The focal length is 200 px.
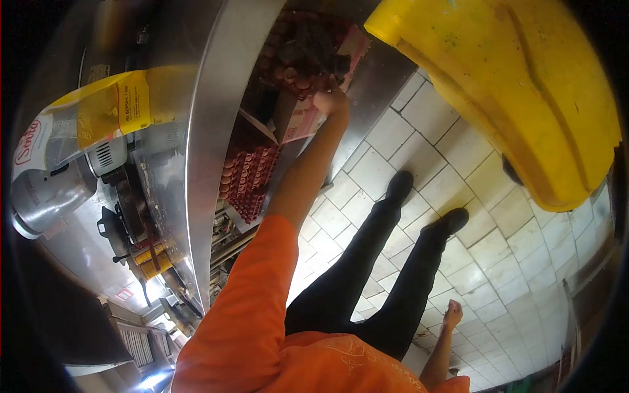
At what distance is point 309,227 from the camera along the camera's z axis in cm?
135.5

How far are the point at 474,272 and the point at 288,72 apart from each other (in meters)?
1.273

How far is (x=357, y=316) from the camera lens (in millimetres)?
1397

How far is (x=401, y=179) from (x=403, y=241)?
35.0 centimetres

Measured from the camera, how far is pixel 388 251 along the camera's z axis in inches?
42.24

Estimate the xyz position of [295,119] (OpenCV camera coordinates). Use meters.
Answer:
(-0.083, -0.242, 0.637)

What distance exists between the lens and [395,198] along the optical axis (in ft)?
2.954

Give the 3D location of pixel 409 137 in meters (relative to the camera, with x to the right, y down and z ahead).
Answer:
(0.388, -0.241, 0.798)

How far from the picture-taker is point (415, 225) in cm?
93.6

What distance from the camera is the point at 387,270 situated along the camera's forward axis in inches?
44.20

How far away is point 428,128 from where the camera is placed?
0.738 m

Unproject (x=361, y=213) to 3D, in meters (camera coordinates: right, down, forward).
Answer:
(0.219, 0.117, 1.084)

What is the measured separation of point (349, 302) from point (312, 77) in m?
0.619

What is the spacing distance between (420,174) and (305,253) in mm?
990

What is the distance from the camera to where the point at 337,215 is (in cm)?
116.7

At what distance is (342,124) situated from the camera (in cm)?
37.8

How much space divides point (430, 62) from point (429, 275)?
59.2 centimetres

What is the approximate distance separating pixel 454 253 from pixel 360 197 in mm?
605
